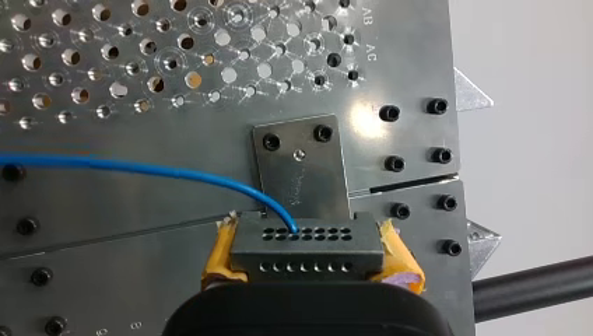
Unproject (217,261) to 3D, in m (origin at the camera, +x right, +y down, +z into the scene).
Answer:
(-0.022, 0.022, 0.112)

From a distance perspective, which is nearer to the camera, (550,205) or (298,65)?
(298,65)

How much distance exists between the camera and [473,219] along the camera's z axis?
1.026 ft

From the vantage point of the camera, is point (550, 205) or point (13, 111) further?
point (550, 205)

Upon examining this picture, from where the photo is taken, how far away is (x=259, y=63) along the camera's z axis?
0.775 ft

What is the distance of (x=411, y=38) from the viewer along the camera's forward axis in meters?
0.25

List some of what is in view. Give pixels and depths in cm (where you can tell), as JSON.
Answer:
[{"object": "black connector", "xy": [308, 242], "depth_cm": 11.1}, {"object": "perforated table", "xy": [105, 210], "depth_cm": 23.8}, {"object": "blue cable", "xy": [139, 167]}]

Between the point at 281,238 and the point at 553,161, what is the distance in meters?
0.27

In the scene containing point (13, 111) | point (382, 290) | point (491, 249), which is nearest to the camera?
point (382, 290)

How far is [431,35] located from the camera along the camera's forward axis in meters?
0.25

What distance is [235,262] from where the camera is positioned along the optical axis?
110 millimetres

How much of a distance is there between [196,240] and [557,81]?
260 mm

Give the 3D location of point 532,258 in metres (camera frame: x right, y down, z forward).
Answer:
(0.181, 0.061, 0.327)

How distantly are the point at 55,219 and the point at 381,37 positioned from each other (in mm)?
210

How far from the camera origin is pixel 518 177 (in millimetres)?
305

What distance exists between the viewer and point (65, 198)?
23.4 cm

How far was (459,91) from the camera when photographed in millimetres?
271
